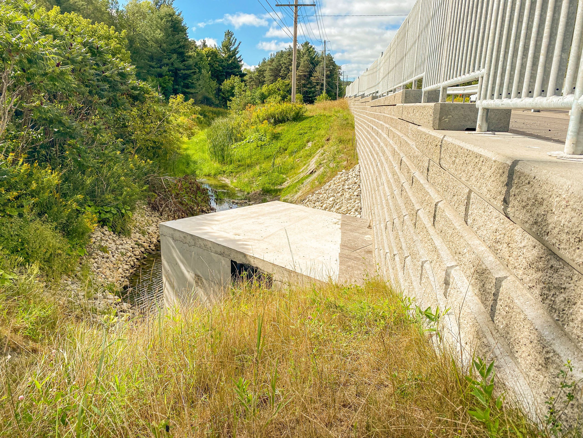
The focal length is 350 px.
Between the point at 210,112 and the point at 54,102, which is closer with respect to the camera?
the point at 54,102

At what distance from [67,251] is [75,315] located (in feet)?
13.5

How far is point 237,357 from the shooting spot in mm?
2387

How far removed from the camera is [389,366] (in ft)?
6.15

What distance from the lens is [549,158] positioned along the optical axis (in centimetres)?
148

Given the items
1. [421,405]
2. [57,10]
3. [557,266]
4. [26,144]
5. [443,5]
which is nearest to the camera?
[557,266]

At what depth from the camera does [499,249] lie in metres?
1.44

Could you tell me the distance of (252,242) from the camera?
6293 millimetres

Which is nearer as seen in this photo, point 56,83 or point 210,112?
point 56,83

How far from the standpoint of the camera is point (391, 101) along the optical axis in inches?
237

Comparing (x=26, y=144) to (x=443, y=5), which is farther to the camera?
(x=26, y=144)

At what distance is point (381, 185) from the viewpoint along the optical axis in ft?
17.6

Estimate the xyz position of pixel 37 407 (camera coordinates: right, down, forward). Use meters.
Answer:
(-1.43, 1.05, 1.94)

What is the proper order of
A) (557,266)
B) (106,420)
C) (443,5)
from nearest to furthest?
1. (557,266)
2. (106,420)
3. (443,5)

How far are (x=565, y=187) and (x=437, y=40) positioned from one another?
3.46 metres

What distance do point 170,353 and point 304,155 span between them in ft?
49.4

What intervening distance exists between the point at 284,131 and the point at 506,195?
19880 mm

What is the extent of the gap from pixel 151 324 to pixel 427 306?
2260 mm

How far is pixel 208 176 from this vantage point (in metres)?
20.8

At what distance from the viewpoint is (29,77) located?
7461 mm

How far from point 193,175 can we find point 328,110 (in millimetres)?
10954

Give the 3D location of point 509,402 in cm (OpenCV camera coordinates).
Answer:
(77, 65, 122)

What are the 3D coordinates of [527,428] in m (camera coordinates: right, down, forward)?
(0.76, 0.68, 1.12)
